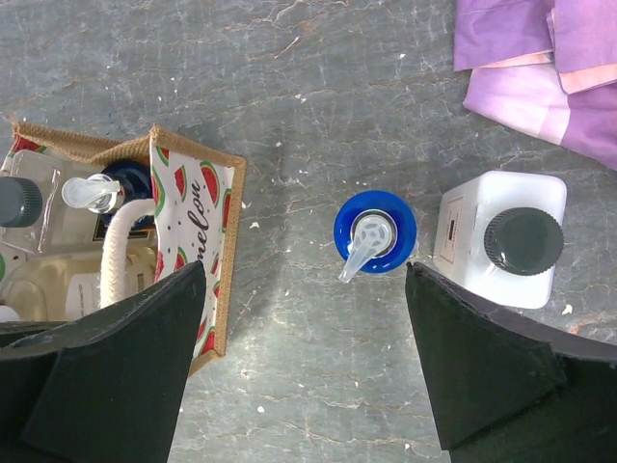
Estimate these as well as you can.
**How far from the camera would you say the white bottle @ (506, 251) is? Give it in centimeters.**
19.3 centimeters or so.

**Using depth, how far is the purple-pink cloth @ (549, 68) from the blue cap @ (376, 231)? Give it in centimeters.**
It comes to 26.1 centimeters.

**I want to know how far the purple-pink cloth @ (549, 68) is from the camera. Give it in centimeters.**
About 33.2 centimeters from the camera.

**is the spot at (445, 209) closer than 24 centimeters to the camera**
no

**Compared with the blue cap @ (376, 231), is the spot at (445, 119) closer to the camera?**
no

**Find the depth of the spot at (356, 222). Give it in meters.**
Approximately 0.228 meters.

